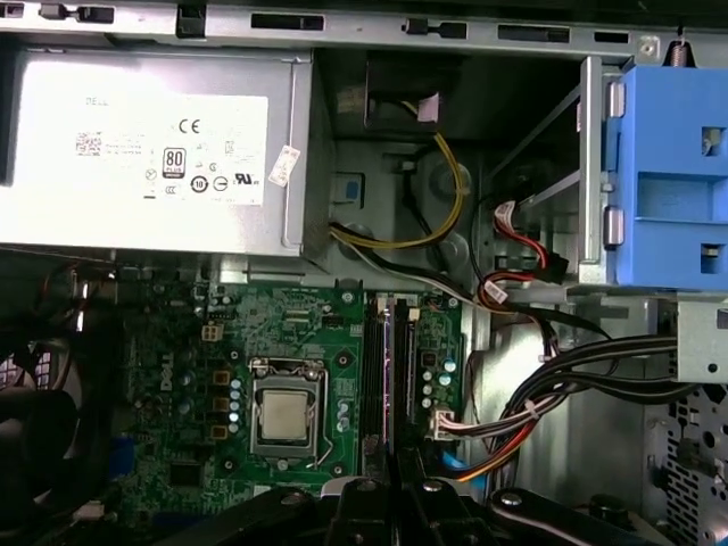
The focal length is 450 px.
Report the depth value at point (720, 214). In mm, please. Approx. 163 millimeters.
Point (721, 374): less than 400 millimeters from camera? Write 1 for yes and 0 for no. 1
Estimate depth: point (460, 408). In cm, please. Approx. 31.2 centimeters.
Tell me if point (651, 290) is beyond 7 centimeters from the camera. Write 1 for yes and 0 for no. 1
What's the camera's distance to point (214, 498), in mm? Approx. 305 millimeters.
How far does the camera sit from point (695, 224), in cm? Approx. 15.8 centimeters.
